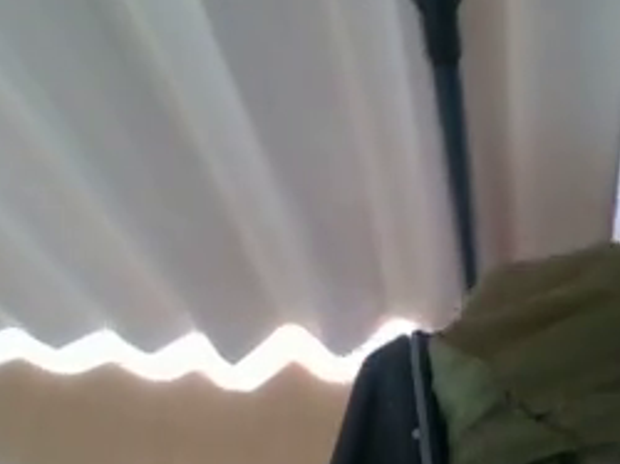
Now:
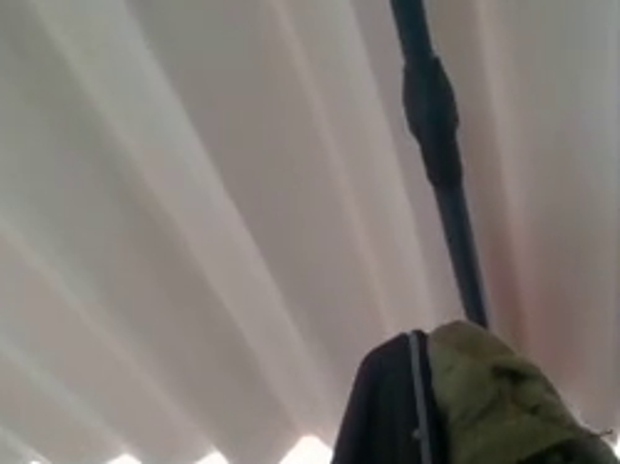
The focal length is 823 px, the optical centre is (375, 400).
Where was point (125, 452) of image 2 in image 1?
[105, 326]
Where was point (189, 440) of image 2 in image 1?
[171, 318]
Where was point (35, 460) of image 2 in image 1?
[14, 326]
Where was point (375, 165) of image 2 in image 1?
[379, 46]
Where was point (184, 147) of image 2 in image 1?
[183, 5]
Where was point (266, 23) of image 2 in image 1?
out of view
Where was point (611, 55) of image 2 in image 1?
out of view
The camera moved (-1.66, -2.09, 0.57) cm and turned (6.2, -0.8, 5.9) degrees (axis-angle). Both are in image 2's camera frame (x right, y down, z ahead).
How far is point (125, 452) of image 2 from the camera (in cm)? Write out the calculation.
Same point in image 1: (105, 326)
Lens distortion: small
With the camera's turn undone = (105, 326) rotated by (-6.2, 0.8, -5.9) degrees = (117, 443)
Disparity in y = 443 - 452 = -9 px, too small to triangulate
Depth by eye ≈ 145.7 cm
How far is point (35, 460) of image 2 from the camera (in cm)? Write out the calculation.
Same point in image 1: (14, 326)
Lens distortion: small
With the camera's turn undone = (14, 326) rotated by (-6.2, 0.8, -5.9) degrees = (27, 452)
Disparity in x = 27 - 35 = -8 px, too small to triangulate
Depth by eye ≈ 146.1 cm
